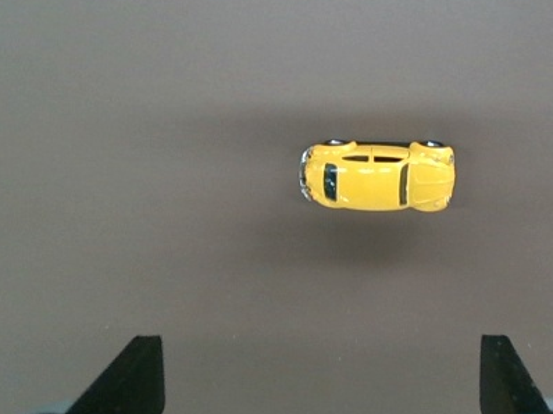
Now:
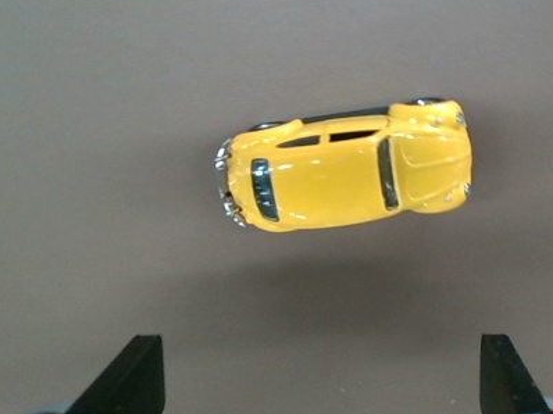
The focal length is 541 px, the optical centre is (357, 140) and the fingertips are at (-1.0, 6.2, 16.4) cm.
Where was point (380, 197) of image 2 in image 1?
[397, 198]
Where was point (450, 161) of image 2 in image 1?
[441, 183]
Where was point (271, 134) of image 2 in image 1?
[337, 148]
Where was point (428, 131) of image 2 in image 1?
[431, 163]
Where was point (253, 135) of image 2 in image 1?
[326, 147]
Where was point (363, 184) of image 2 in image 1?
[389, 189]
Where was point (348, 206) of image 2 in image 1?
[377, 199]
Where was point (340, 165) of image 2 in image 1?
[378, 176]
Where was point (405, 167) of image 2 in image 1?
[414, 183]
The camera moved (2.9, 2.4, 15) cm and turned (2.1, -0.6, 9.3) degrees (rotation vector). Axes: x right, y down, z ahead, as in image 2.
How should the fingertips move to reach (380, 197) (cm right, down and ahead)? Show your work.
Same point in image 1: (397, 198)
Lens distortion: small
With the camera's turn undone = (397, 198) rotated by (-2.1, 0.6, -9.3) degrees = (413, 210)
Parallax in x = 413 − 380 = 33 px
Pixels from centre = 413 − 357 = 56 px
Depth = (focal length × move right − pixels from centre × move ahead) / parallax = (541 × 2.9 − 56 × 15) / 33 = (1568.9 − 840) / 33 = 728.9 / 33 = 22.1 cm
Right of the camera = (x − centre x) × depth / focal length = (380 − 357) × 22.1 / 541 = 0.9 cm
Down from the camera = (y − centre y) × depth / focal length = (197 − 140) × 22.1 / 541 = 2.3 cm
From the fingertips = (right, down, depth) − fingertips = (0.9, 2.3, 22.1) − (-1.0, 6.2, 16.4) = (1.9, -3.9, 5.7) cm
If I closed now, would that point be between the fingertips? no
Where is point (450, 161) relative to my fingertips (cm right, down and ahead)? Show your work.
Same point in image 1: (441, 183)
Lens distortion: small
With the camera's turn undone = (441, 183) rotated by (-2.1, 0.6, -9.3) degrees = (455, 188)
Parallax in y = 188 − 161 = 27 px
Pixels from centre = 188 − 140 = 48 px
Depth = (focal length × move down − pixels from centre × move ahead) / parallax = (541 × 2.4 − 48 × 15) / 27 = (1298.4 − 720) / 27 = 578.4 / 27 = 21.4 cm
Right of the camera = (x − centre x) × depth / focal length = (450 − 357) × 21.4 / 541 = 3.7 cm
Down from the camera = (y − centre y) × depth / focal length = (161 − 140) × 21.4 / 541 = 0.8 cm
From the fingertips = (right, down, depth) − fingertips = (3.7, 0.8, 21.4) − (-1.0, 6.2, 16.4) = (4.7, -5.4, 5.0) cm
If I closed now, would that point be between the fingertips? no
